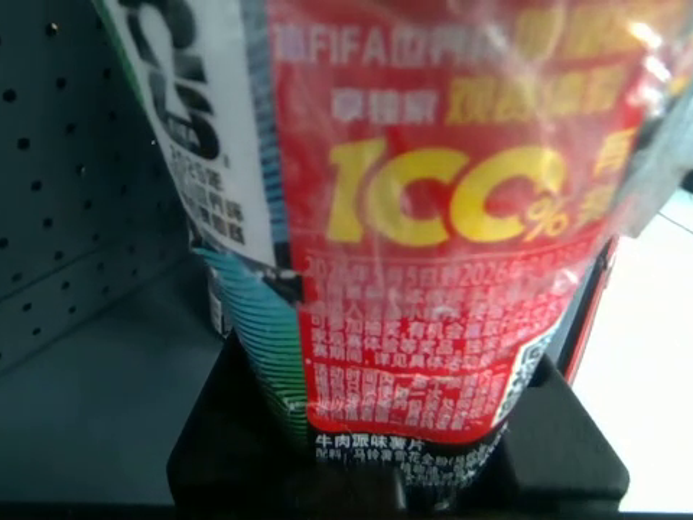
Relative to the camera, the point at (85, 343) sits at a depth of 0.31 meters.
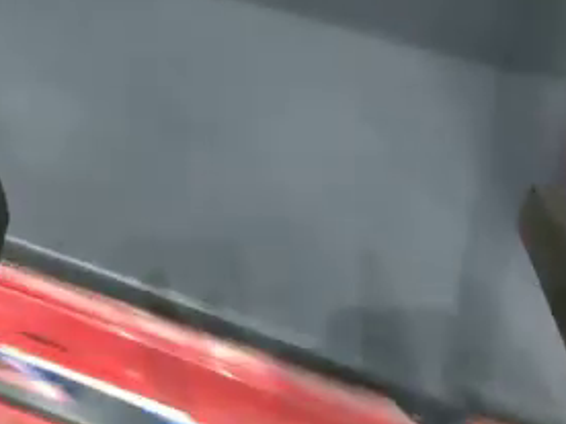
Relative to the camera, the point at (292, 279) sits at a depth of 0.24 meters.
